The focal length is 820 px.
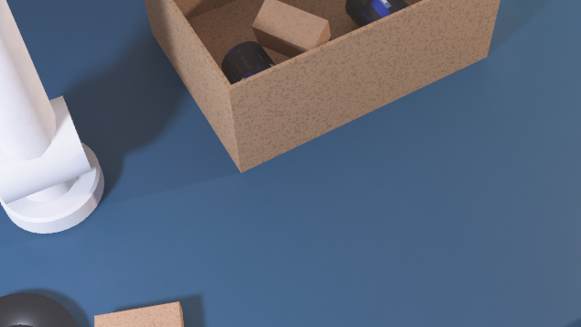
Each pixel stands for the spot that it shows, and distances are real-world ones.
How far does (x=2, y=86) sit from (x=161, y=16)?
32.6 cm

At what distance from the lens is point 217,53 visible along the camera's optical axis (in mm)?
1205

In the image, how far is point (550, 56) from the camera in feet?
3.877

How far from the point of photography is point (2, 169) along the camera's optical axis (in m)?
0.944

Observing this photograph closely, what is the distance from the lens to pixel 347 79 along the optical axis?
3.442 ft

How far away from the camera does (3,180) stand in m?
0.947

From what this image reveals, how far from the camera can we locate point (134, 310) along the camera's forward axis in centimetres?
94.5

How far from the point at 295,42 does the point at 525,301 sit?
426mm

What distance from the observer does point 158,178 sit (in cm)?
108.3

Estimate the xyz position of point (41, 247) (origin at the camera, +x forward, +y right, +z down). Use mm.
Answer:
(1028, -316, 107)

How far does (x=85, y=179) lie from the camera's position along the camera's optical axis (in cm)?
104.3

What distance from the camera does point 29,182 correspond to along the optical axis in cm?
96.5

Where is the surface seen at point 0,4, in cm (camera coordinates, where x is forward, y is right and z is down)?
(78.4, -28.4, -15.6)

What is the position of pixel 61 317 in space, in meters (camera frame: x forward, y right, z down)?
(0.957, -0.270, 0.181)
